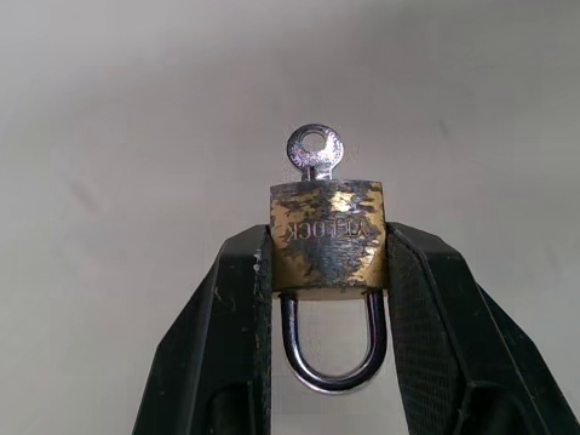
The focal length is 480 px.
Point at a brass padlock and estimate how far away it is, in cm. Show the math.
Position in the image: (328, 230)
Endpoints: (324, 125), (334, 393)
Size in pixels = √((334 − 324)² + (393 − 125)²) = 268 px
Real size ≈ 5.3 cm
Depth = focal length × real size ÷ size in pixels = 480 × 5.3 ÷ 268 = 9.5 cm
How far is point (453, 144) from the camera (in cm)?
14.0
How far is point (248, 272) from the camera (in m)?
0.074
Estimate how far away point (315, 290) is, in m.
0.089
